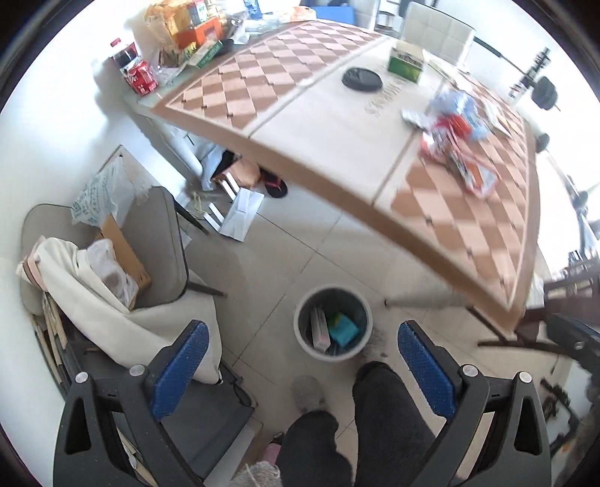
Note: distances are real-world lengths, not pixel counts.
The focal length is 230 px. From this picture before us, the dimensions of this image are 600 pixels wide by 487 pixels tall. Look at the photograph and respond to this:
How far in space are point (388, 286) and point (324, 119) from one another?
0.828 m

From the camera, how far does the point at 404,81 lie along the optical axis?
375 mm

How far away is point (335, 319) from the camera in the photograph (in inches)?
32.28

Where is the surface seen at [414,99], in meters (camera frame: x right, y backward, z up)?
(0.235, -0.356, 0.325)

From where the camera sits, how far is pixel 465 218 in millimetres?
285

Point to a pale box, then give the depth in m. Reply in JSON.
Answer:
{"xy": [321, 332], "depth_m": 0.739}

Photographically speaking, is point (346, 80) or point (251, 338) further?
point (251, 338)

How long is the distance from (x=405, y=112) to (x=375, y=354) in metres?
0.922

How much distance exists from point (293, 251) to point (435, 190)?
2.588 feet

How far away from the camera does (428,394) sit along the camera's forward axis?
0.068 m

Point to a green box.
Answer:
[405,66]

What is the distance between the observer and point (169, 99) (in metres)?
0.382

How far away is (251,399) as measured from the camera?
0.840 meters

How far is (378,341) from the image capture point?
93.3cm

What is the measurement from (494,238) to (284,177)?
34.6 cm

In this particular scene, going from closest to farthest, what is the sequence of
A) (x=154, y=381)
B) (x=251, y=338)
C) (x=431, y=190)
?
1. (x=154, y=381)
2. (x=431, y=190)
3. (x=251, y=338)

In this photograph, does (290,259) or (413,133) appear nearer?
(413,133)

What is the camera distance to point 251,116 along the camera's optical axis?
1.127ft

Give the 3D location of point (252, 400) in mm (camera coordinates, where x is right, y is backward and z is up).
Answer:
(-215, -845, -629)

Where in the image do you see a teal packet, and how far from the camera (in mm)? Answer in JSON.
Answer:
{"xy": [343, 326], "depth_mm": 789}
